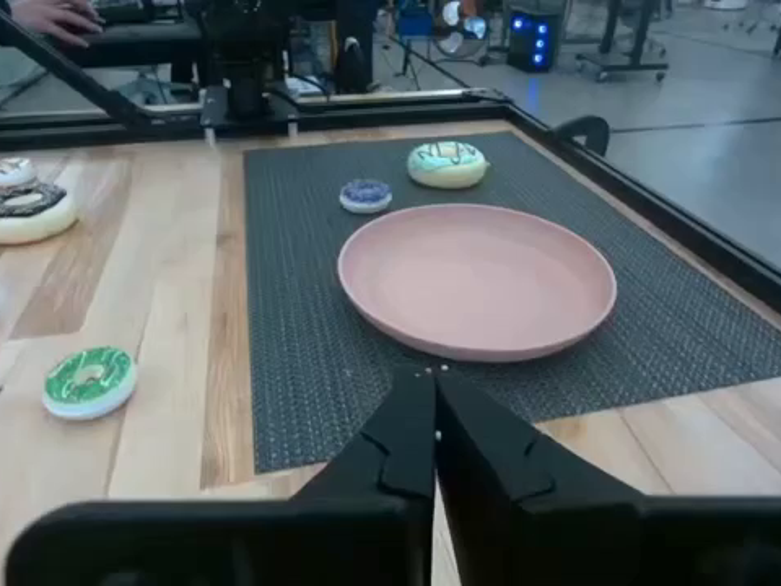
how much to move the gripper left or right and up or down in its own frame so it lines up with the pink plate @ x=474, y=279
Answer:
right by 0.060 m, down by 0.074 m
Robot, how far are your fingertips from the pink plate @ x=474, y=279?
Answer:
0.303 m
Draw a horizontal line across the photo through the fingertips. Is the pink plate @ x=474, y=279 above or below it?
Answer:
above
